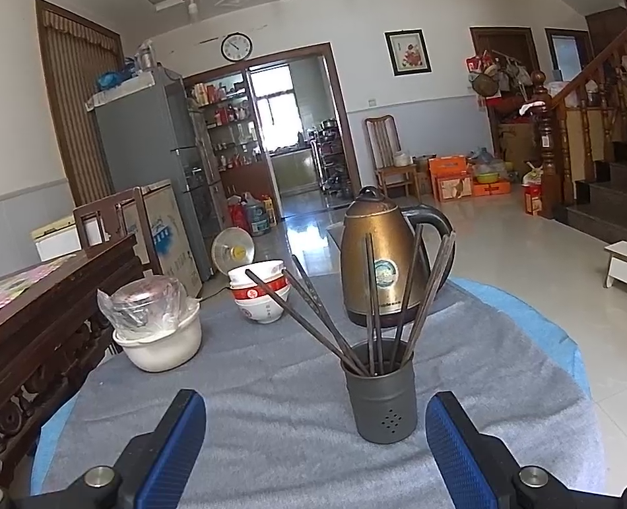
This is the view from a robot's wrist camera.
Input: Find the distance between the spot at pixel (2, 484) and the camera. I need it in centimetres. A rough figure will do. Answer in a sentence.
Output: Along the camera's viewing axis, the spot at pixel (2, 484) is 42 cm out.
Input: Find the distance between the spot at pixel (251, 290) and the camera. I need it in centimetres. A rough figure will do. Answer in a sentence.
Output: Along the camera's viewing axis, the spot at pixel (251, 290) is 76 cm out.
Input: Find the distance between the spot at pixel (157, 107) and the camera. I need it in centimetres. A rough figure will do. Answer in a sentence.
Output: Along the camera's viewing axis, the spot at pixel (157, 107) is 279 cm out.
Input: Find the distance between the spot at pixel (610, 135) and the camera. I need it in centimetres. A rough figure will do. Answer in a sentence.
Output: Along the camera's viewing axis, the spot at pixel (610, 135) is 262 cm out.
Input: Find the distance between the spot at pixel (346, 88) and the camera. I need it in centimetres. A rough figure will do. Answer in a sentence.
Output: Along the camera's viewing axis, the spot at pixel (346, 88) is 448 cm out.
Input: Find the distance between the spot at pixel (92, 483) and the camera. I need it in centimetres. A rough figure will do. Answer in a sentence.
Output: Along the camera's viewing axis, the spot at pixel (92, 483) is 7 cm out.
